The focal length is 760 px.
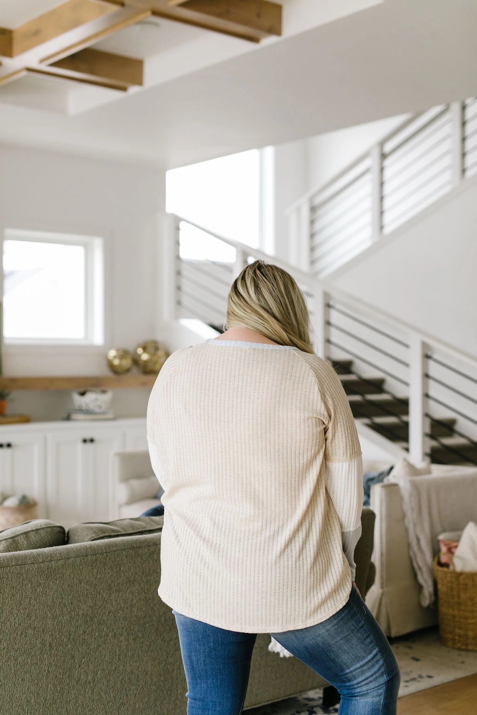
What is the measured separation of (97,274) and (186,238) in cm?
205

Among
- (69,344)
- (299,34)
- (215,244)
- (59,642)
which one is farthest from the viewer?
(215,244)

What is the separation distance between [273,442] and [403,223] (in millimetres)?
5398

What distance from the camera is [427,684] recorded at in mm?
2939

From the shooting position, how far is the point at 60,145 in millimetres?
5566

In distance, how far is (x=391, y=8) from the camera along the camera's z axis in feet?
10.6

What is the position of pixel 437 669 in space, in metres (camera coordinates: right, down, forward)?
(0.82, 1.28, 3.10)

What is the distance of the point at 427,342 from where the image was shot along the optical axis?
4707 millimetres

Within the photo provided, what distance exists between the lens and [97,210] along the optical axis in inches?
237

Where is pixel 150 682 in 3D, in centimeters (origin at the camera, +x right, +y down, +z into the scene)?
(-25, 92, 215)

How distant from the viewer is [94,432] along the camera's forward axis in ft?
18.2

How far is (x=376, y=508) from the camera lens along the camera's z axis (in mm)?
3404

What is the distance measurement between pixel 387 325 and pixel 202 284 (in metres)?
3.41

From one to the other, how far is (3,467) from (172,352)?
5.57 feet

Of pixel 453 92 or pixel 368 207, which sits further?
pixel 368 207

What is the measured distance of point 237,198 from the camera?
8.66 metres

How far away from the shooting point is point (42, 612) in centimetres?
192

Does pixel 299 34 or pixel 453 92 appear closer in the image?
pixel 299 34

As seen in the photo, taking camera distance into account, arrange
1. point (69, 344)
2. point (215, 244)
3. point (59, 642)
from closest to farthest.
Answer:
point (59, 642)
point (69, 344)
point (215, 244)

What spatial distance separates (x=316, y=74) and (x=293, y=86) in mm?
223

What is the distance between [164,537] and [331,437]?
397mm

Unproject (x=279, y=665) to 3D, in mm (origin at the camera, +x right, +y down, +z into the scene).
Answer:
(135, 1013, 2486)

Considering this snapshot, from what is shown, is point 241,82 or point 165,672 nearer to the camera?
point 165,672
